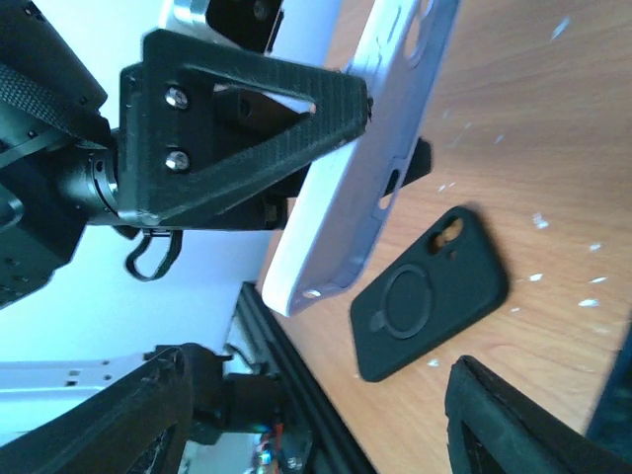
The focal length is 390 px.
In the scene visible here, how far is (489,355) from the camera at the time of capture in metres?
0.223

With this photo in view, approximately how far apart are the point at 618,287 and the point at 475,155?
0.422 ft

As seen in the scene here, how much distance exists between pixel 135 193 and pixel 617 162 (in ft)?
0.707

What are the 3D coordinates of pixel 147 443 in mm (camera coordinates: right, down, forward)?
(-33, 41, 76)

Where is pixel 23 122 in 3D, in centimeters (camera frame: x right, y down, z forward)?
(-12.8, -4.9, 16.8)

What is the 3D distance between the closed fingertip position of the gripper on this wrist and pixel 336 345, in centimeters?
29.1

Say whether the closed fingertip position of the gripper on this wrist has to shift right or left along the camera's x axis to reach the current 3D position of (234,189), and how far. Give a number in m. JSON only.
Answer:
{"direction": "left", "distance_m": 0.027}

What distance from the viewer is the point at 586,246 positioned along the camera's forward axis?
0.188 metres

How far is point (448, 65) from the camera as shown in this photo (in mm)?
320

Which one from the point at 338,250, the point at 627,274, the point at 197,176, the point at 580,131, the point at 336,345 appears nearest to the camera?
the point at 197,176

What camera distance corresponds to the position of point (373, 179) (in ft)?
0.486

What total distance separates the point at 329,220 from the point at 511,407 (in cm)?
7.7

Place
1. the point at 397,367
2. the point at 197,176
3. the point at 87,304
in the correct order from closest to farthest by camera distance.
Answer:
the point at 197,176, the point at 397,367, the point at 87,304

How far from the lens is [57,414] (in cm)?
34.0

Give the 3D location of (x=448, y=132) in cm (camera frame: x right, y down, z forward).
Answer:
(10.4, -8.0, 30.0)

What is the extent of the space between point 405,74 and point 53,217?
177 mm

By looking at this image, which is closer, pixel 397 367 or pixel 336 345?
pixel 397 367

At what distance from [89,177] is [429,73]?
0.522 ft

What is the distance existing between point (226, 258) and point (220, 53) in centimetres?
60.3

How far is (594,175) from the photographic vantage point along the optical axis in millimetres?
192

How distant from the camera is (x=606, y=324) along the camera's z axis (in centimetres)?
17.2

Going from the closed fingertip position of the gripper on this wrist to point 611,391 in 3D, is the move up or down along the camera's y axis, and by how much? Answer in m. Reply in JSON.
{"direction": "down", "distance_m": 0.032}

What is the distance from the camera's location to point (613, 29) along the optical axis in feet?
0.661

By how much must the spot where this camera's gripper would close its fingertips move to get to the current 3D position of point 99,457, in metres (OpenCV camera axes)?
(-0.035, 0.001, -0.037)

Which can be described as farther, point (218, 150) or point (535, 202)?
point (535, 202)

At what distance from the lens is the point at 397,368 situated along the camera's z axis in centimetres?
28.3

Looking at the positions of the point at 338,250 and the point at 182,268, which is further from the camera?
the point at 182,268
